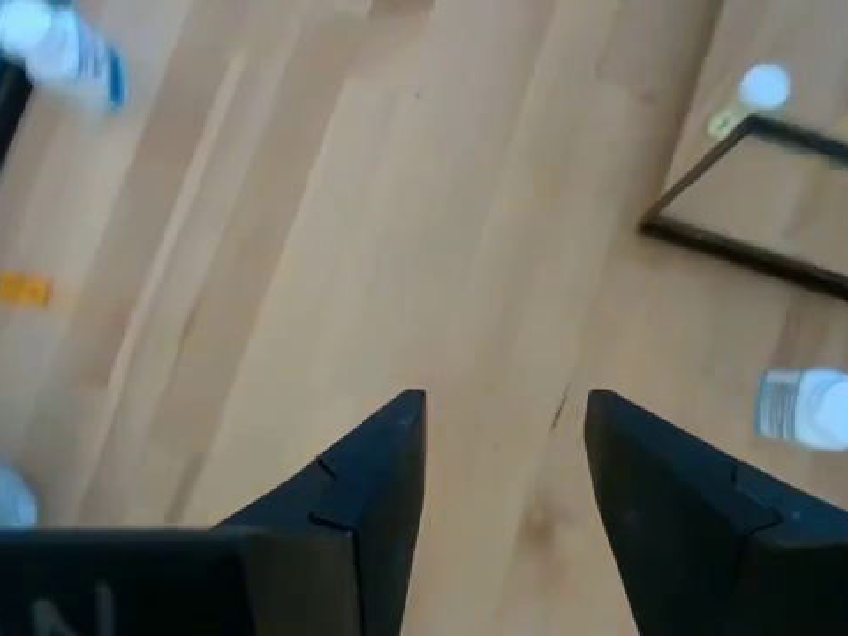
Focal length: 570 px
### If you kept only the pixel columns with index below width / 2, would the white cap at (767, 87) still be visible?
no

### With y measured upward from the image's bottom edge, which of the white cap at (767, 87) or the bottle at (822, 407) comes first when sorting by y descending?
the white cap

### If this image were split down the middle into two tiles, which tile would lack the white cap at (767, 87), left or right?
left

